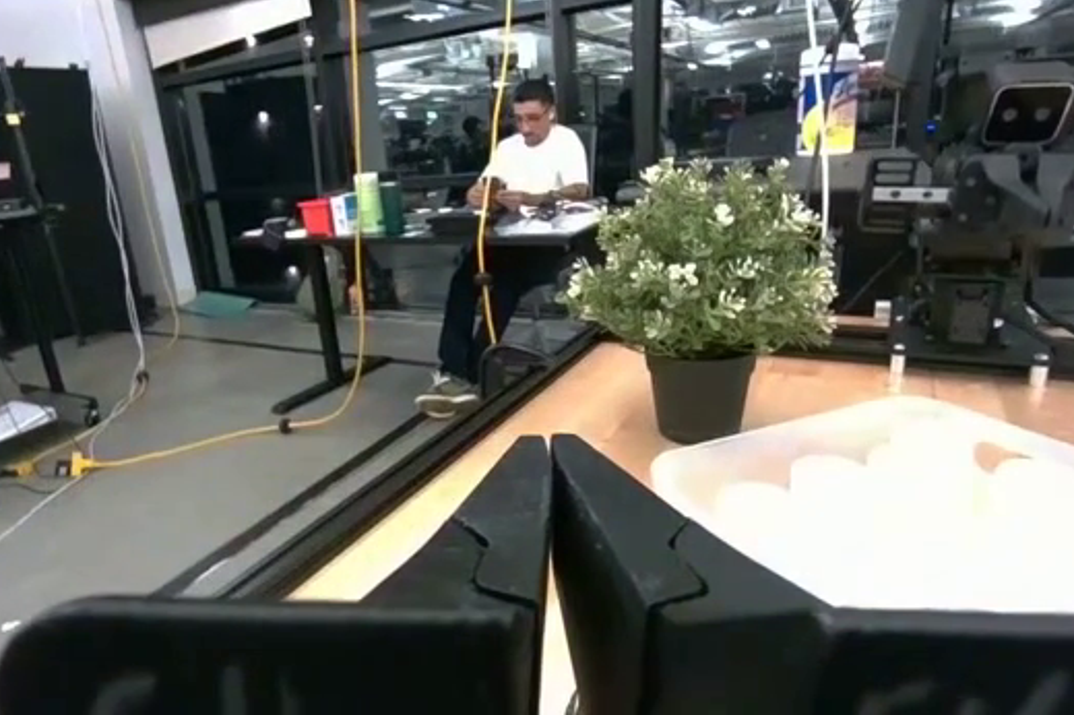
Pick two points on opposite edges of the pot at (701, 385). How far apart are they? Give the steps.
Physical span ≈ 6.8 cm
Edge pixels: (654, 400), (745, 398)
Span in the image = √((745 - 654)² + (400 - 398)²) = 91 px
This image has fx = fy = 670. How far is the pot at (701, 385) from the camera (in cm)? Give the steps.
Depth = focal length · physical span / span in the image = 670 · 6.8 / 91 = 50.1 cm
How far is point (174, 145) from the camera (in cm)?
439.7
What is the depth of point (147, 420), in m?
2.89
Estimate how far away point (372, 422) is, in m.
2.65
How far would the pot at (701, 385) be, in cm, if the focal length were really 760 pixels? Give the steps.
Depth = focal length · physical span / span in the image = 760 · 6.8 / 91 = 56.8 cm
